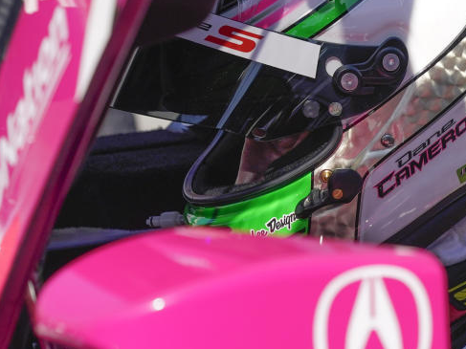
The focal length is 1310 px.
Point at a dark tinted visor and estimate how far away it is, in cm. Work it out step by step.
Pixel: (259, 87)
Edges: (119, 90), (403, 78)
Apparent size = sqrt((403 - 119)^2 + (90 - 78)^2) = 284 px
Actual size ≈ 22.0 cm
Depth = focal length * actual size / apparent size = 1310 * 22.0 / 284 = 101.5 cm
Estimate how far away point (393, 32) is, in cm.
102.5
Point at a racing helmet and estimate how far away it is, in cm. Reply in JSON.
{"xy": [359, 60], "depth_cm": 101.7}
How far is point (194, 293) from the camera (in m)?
0.676
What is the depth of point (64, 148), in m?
0.735
